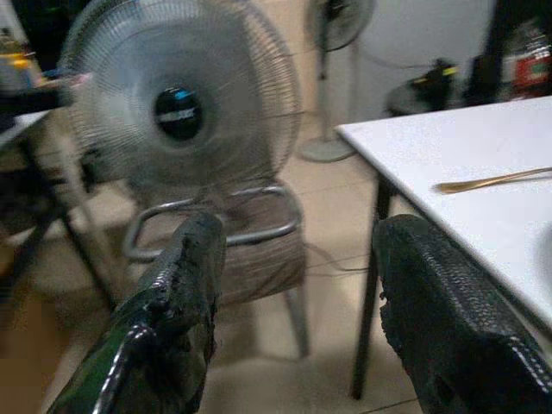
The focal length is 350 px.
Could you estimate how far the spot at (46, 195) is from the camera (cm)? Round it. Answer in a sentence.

The distance from the camera to the spot at (46, 195) is 84 cm.

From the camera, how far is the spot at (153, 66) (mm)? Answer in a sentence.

From the lens, the spot at (153, 66) is about 630 mm away.

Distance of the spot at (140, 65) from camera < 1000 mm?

Yes.

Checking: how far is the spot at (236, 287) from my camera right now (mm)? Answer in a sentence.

Along the camera's viewing axis, the spot at (236, 287) is 706 mm out.

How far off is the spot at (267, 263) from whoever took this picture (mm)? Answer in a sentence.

The depth of the spot at (267, 263) is 712 mm.

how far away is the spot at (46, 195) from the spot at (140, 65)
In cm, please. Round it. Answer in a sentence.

The spot at (46, 195) lies at a distance from the spot at (140, 65) of about 44 cm.

